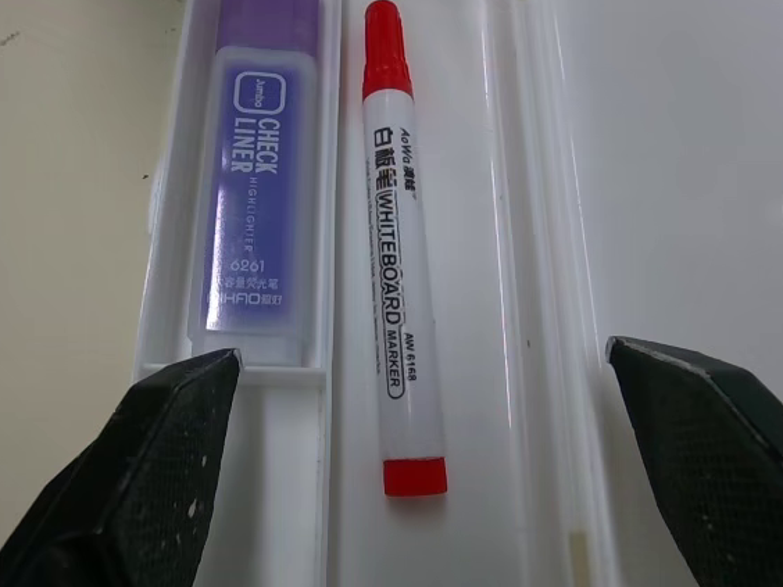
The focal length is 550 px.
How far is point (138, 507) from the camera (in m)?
0.06
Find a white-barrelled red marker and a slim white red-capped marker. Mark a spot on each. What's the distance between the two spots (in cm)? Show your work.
White-barrelled red marker: pixel (399, 246), depth ~ 12.6 cm
Slim white red-capped marker: pixel (399, 301), depth ~ 12.3 cm
Offset across the image ~ 1.3 cm
Depth offset = 12.6 - 12.3 = 0.3 cm
Straight-line distance = sqrt(offset across the image**2 + depth offset**2) = sqrt(1.3**2 + 0.3**2) = 1.3 cm
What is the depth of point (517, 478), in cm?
12.4
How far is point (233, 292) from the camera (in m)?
0.12
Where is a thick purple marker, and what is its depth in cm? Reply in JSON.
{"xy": [258, 203], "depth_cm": 12.2}
